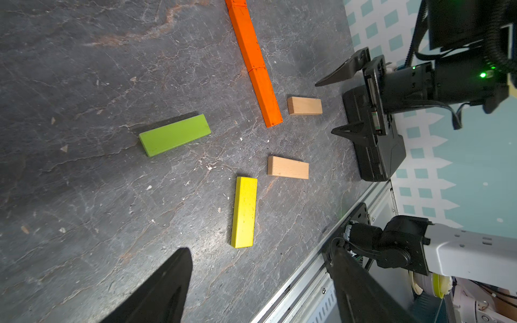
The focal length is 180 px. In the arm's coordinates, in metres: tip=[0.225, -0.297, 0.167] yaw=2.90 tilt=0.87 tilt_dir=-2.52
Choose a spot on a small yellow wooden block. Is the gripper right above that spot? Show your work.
Small yellow wooden block: pixel (243, 229)
Where the gripper would land: (182, 218)
Offset right in the picture ≈ 0.076 m
Offset up in the picture ≈ -0.020 m
Picture right, in the arm's axes = (cos(yaw), sin(yaw)) = (cos(2.90), sin(2.90)) = (-0.971, 0.239)
Picture up, in the arm's axes = (-sin(yaw), cos(yaw)) = (-0.239, -0.971)
Move = offset right · picture right + offset up · picture up = 0.076 · (-0.971, 0.239) + (-0.020) · (-0.239, -0.971) = (-0.069, 0.038) m
Target = tip + move = (0.225, -0.297) + (-0.069, 0.038) = (0.156, -0.259) m
Length of the move = √((-0.069)² + 0.038²) = 0.079 m
Lined up (within 0.02 m)? 0.079 ≥ 0.02, so no
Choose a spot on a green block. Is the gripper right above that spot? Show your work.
Green block: pixel (167, 137)
Where the gripper would land: (182, 218)
Offset right in the picture ≈ -0.024 m
Offset up in the picture ≈ 0.086 m
Picture right, in the arm's axes = (cos(yaw), sin(yaw)) = (cos(2.90), sin(2.90)) = (-0.971, 0.239)
Picture up, in the arm's axes = (-sin(yaw), cos(yaw)) = (-0.239, -0.971)
Move = offset right · picture right + offset up · picture up = -0.024 · (-0.971, 0.239) + 0.086 · (-0.239, -0.971) = (0.003, -0.089) m
Target = tip + move = (0.225, -0.297) + (0.003, -0.089) = (0.228, -0.386) m
Length of the move = √(0.003² + (-0.089)²) = 0.089 m
Lined up (within 0.02 m)? 0.089 ≥ 0.02, so no
